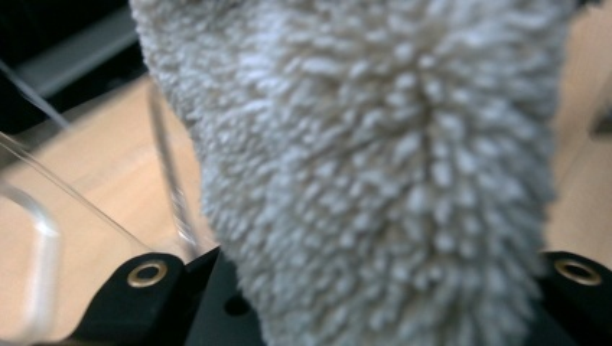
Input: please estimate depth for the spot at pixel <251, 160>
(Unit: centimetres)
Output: About 6.5 cm
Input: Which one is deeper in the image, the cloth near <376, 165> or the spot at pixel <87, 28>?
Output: The spot at pixel <87, 28>
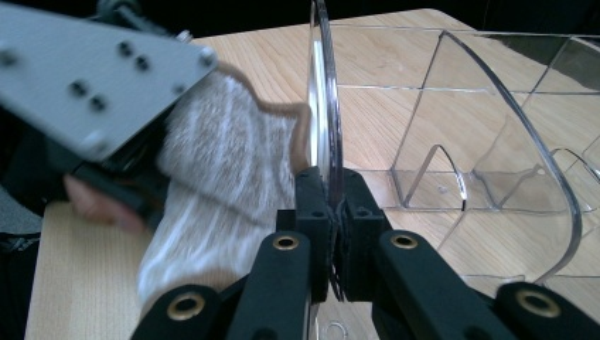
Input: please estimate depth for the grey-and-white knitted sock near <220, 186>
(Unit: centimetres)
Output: About 14.5 cm
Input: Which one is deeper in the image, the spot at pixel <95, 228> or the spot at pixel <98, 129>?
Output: The spot at pixel <95, 228>
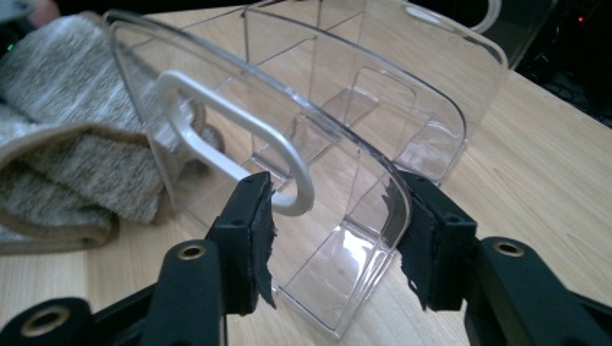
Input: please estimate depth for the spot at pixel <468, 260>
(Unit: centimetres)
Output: About 7.2 cm
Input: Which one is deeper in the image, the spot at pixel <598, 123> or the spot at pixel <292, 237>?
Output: The spot at pixel <598, 123>
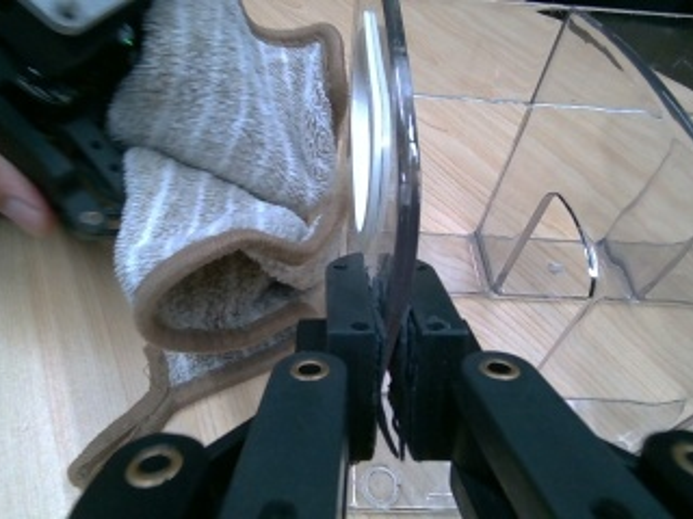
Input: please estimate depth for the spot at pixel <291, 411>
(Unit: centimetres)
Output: About 6.2 cm
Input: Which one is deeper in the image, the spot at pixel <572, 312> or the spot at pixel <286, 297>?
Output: The spot at pixel <572, 312>
